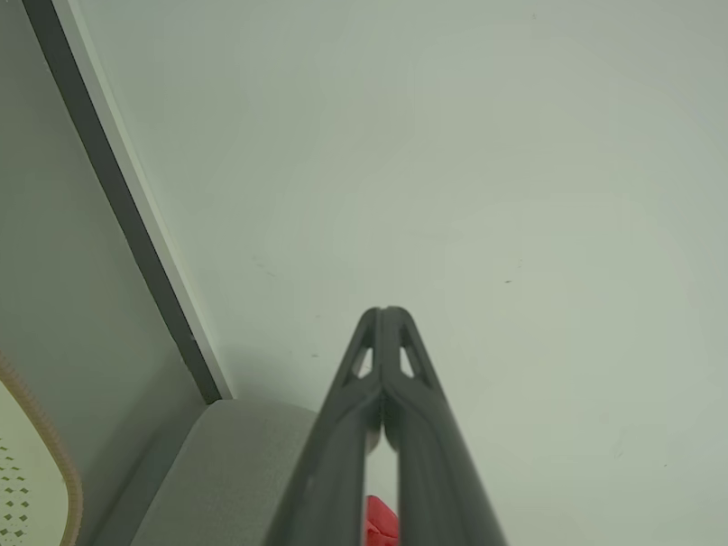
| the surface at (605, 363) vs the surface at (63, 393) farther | the surface at (605, 363) |
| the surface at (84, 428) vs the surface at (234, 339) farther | the surface at (234, 339) |
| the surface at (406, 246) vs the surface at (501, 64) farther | the surface at (406, 246) |
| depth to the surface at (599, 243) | 61 cm |
